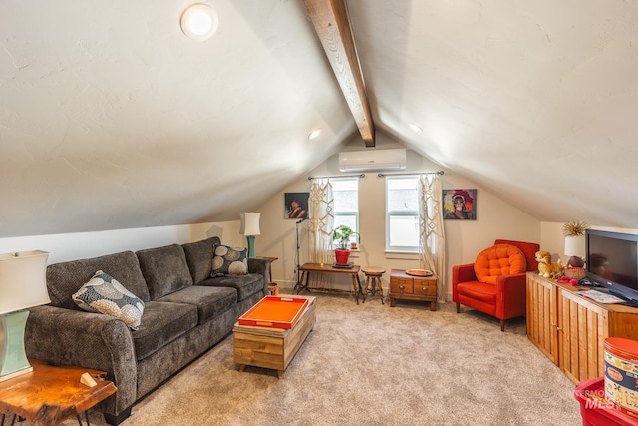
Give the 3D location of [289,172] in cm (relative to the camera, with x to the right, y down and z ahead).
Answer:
(-44, -61, 429)

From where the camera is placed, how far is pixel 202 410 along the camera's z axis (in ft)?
6.20

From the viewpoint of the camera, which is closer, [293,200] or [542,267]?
[542,267]

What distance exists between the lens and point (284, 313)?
8.52 feet

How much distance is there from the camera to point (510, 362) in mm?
2498

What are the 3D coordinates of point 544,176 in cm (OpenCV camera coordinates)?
(181, -29, 230)

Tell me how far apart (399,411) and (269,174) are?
296cm

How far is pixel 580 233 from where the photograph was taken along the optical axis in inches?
102

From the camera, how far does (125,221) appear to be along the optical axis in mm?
2938

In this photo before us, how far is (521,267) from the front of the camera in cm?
348

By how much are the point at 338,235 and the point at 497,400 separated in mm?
2820

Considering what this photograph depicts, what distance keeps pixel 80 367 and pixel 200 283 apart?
154cm

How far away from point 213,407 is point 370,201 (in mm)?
3420

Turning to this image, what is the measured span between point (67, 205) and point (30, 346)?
100 centimetres

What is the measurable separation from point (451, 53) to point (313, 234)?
3.51 meters

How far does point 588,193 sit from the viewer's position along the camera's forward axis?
83.5 inches

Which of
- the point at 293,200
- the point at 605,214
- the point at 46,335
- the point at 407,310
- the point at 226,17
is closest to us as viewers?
the point at 226,17

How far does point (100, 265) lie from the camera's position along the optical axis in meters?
2.42

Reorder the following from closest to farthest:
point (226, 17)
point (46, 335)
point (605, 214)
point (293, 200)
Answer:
point (226, 17) → point (46, 335) → point (605, 214) → point (293, 200)

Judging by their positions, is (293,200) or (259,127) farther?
(293,200)

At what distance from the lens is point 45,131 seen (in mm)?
1533

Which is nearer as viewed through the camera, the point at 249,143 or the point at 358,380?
the point at 358,380

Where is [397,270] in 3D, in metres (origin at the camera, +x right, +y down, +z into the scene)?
(1.15, 0.85, 4.21)
